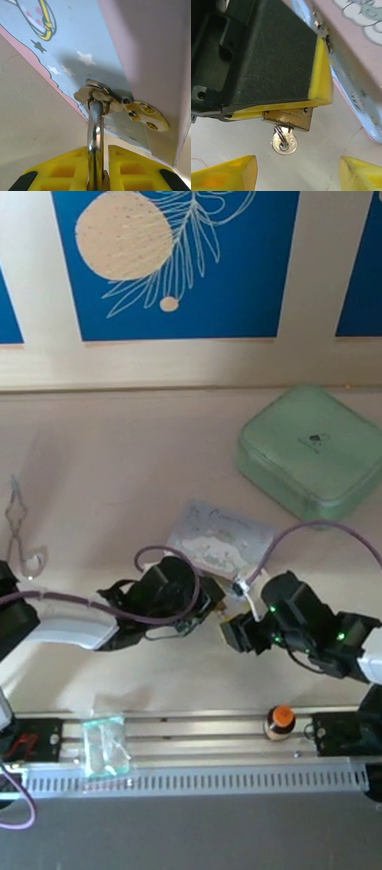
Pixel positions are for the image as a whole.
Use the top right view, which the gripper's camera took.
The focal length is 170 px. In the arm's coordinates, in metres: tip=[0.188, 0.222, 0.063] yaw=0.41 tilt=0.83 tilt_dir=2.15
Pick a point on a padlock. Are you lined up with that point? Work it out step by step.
Padlock: at (288, 120)
Where the gripper would land if lowered vertically: (308, 164)
Offset right in the picture ≈ -0.005 m
Offset up in the picture ≈ 0.023 m
Picture right, in the arm's axes = (cos(yaw), sin(yaw)) = (cos(0.41), sin(0.41)) = (0.917, 0.399)
Picture up, in the arm's axes = (-sin(yaw), cos(yaw)) = (-0.399, 0.917)
Move = offset right · picture right + offset up · picture up = -0.005 · (0.917, 0.399) + 0.023 · (-0.399, 0.917) = (-0.014, 0.019) m
Goal = tip + move = (0.188, 0.222) + (-0.014, 0.019) = (0.174, 0.241) m
Length of the move = √((-0.014)² + 0.019²) = 0.024 m
Lined up (within 0.02 m)? 0.024 ≥ 0.02, so no
